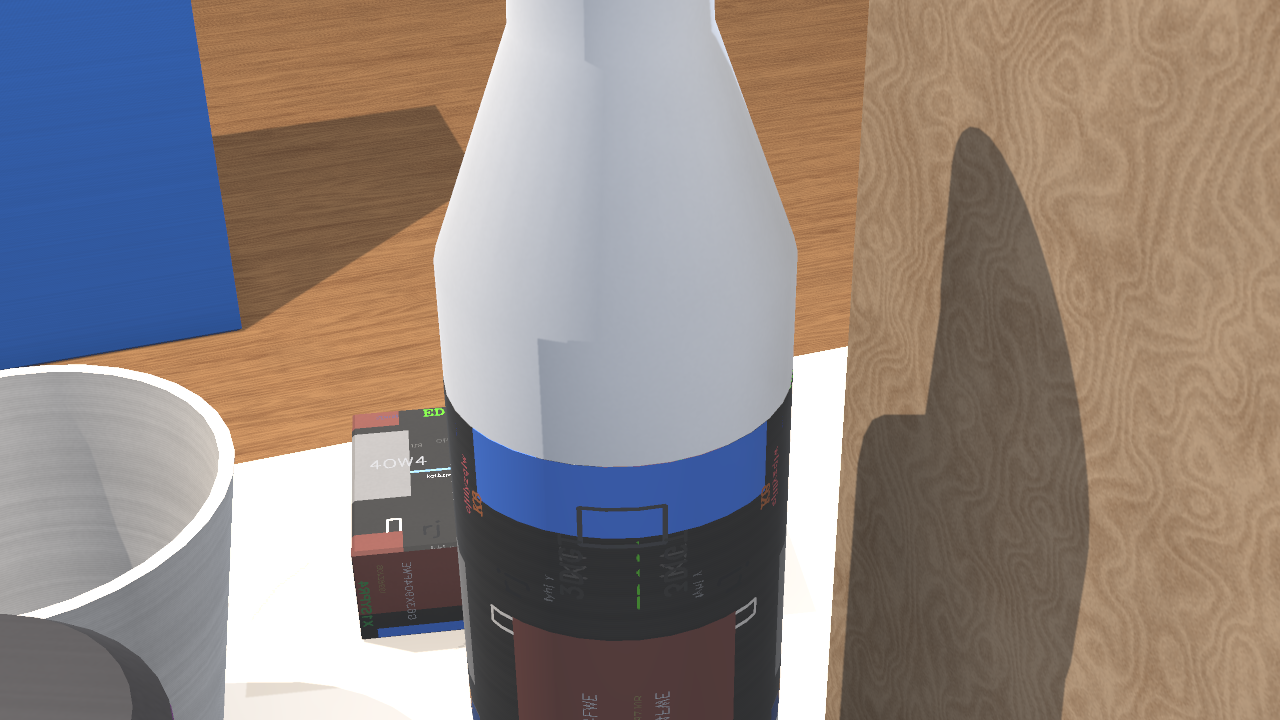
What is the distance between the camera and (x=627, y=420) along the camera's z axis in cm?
26.3

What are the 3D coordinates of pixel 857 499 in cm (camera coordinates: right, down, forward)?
(4.2, 2.7, 32.7)

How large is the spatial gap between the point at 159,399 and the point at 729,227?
0.154m

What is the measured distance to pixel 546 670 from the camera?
0.293 metres

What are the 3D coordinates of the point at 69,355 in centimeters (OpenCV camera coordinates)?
(-56.8, -0.4, 168.8)

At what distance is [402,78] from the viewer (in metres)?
2.311

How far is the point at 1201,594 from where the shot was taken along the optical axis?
0.237 m

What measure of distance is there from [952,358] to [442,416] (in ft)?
0.619

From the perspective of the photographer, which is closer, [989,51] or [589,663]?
[989,51]

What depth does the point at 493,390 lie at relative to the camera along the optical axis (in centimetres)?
26.8

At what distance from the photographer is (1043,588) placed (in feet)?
0.898

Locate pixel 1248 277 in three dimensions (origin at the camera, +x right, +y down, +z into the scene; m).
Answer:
(0.077, -0.010, 0.213)

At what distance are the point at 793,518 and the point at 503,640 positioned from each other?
0.162m

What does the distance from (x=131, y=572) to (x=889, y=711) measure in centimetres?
14.7

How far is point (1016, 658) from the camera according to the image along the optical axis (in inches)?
11.28

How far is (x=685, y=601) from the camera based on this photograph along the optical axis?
0.932ft

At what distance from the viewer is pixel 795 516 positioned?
1.463ft

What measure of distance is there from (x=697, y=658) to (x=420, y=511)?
0.130 m

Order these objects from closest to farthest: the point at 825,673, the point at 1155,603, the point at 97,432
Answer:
the point at 1155,603
the point at 97,432
the point at 825,673

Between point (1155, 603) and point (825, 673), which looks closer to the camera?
point (1155, 603)

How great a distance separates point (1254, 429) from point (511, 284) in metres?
0.108

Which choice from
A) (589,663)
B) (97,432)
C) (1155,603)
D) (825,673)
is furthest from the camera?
(825,673)

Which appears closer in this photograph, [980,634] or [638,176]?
[638,176]
